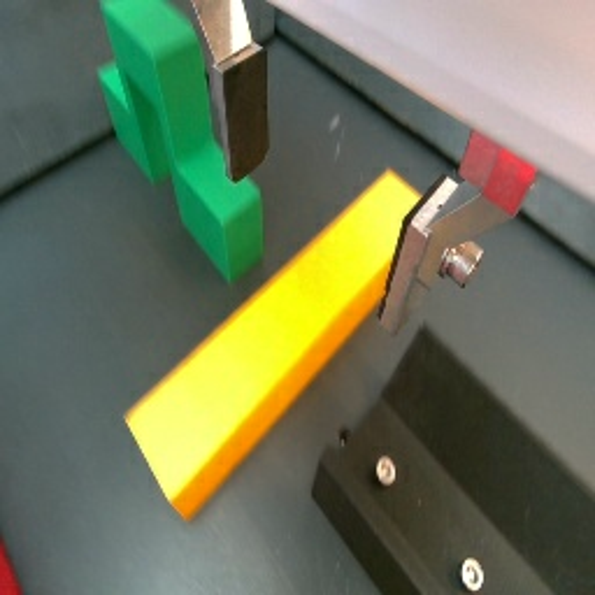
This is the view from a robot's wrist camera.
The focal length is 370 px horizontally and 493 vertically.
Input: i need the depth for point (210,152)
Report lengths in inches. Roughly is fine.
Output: 9 inches
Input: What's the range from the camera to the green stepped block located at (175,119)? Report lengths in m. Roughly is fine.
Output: 0.21 metres
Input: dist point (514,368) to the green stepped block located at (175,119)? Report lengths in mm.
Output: 240 millimetres
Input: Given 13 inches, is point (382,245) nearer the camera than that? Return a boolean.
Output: true
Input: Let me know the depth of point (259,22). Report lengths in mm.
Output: 377 millimetres
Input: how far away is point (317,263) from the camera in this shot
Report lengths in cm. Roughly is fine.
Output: 21 centimetres
